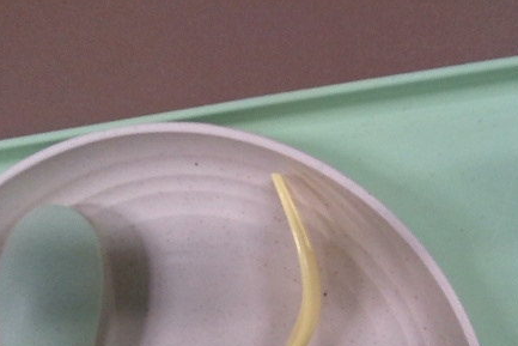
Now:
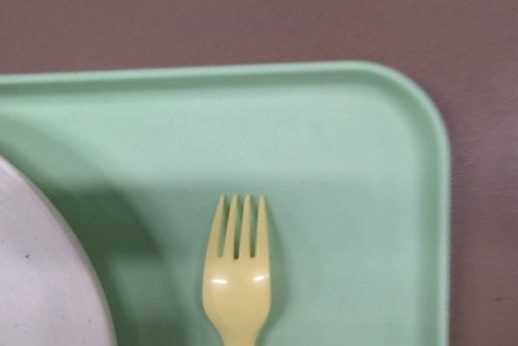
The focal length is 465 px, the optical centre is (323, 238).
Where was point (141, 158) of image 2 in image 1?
[454, 169]
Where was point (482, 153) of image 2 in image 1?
out of view
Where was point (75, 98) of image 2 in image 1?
[372, 112]
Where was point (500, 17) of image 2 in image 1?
out of view
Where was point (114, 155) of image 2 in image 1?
[422, 168]
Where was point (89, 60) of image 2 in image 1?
[378, 70]
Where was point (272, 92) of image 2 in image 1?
out of view
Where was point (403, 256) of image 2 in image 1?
out of view
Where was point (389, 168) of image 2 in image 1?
out of view
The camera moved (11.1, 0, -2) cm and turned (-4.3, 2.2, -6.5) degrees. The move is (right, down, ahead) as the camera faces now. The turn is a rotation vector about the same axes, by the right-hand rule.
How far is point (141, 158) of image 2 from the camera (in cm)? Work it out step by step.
Same point in image 1: (454, 169)
Lens distortion: small
Corrected for the turn = (454, 169) rotated by (4.3, -2.2, 6.5) degrees = (445, 148)
Disparity in x = 445 - 141 = 304 px
Pixels from centre = 445 - 323 = 122 px
Depth = (focal length · move right - pixels from centre · move ahead) / disparity = (465 · 11.1 - 122 · (-2)) / 304 = (5161.5 - (-244)) / 304 = 5405.5 / 304 = 17.8 cm
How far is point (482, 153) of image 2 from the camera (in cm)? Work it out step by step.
Same point in image 1: out of view, so can't triangulate
Depth ≈ 17.5 cm
